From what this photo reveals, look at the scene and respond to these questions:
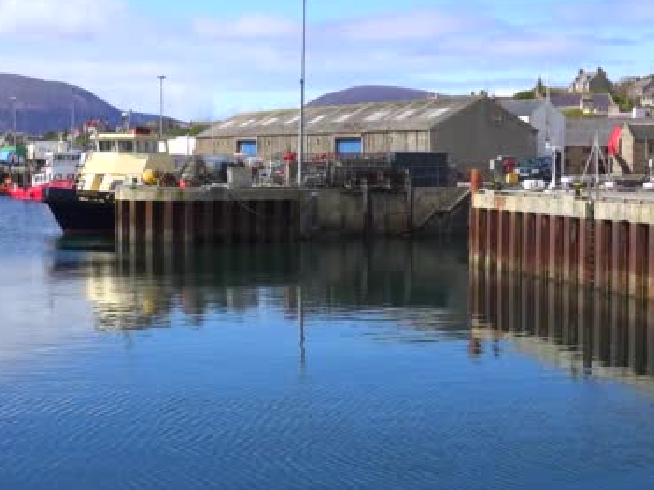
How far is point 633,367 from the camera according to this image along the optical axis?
27591mm

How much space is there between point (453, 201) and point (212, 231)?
591 inches

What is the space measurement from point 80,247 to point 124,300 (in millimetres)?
22588

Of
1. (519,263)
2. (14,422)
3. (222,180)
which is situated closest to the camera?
(14,422)

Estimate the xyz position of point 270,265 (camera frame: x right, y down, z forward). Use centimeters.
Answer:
(-240, 86, 5150)

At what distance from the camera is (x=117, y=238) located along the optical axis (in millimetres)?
59525

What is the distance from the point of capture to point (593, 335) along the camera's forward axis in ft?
105

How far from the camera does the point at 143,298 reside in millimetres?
40022

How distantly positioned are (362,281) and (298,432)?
83.9 feet

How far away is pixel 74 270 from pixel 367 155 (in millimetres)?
24620

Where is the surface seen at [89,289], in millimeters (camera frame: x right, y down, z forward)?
(-8308, 1569, 42333)

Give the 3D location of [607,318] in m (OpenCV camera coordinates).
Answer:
(7.95, 2.07, 34.41)

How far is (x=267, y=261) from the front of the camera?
52871mm

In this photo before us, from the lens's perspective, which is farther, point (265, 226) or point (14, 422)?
point (265, 226)

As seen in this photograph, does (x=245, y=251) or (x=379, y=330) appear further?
(x=245, y=251)

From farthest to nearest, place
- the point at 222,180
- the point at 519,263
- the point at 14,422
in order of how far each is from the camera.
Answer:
the point at 222,180
the point at 519,263
the point at 14,422

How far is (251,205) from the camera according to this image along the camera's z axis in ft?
196

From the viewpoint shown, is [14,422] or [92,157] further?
[92,157]

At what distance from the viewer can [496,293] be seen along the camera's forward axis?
4209 cm

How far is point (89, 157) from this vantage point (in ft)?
239

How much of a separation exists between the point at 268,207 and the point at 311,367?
110ft

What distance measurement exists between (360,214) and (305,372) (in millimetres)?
37842

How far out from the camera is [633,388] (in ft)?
82.5
